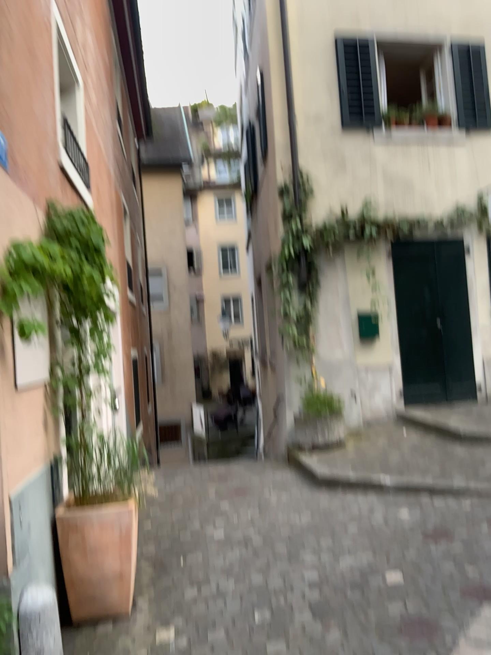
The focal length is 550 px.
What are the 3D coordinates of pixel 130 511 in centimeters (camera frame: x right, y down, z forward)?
(-65, 104, 306)

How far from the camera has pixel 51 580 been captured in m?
2.78

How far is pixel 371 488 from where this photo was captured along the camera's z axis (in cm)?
462

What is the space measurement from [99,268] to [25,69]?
123 centimetres

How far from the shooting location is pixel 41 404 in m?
2.79

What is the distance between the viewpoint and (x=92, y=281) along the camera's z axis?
3.28 metres

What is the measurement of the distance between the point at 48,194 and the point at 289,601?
9.01 feet

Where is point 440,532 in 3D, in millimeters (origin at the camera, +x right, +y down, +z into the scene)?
(1226, 1309, 3480)

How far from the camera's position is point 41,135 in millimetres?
3393

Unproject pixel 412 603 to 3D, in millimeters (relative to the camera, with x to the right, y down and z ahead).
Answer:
(809, 1362, 2689)

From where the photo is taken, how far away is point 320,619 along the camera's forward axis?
8.71 feet

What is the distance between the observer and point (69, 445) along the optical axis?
3.17m

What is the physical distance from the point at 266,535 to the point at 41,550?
177cm

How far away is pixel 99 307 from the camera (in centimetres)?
337

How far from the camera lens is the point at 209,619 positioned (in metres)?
2.82

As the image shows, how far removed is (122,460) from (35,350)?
0.85 metres

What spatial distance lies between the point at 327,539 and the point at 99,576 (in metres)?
1.47
